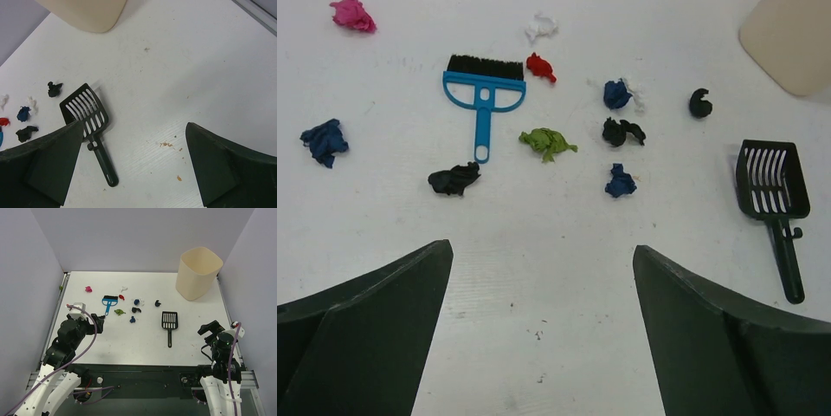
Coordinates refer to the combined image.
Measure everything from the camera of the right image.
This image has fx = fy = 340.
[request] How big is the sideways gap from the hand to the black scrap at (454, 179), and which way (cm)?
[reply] 10.6 cm to the left or so.
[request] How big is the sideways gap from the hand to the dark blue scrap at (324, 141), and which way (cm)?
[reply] 24.3 cm to the left or so.
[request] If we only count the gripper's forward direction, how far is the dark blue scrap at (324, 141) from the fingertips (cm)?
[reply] 20.2 cm from the fingertips.
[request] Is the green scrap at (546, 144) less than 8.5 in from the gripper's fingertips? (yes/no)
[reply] no
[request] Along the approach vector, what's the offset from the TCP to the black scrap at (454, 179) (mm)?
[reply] Still 184 mm.
